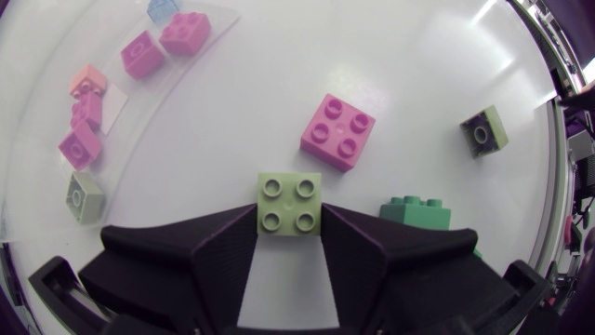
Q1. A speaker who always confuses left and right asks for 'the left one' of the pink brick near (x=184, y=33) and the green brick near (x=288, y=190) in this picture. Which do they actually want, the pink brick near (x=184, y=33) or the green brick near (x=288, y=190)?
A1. The green brick

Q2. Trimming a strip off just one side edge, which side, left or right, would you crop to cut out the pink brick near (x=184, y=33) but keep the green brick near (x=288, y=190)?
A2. Left

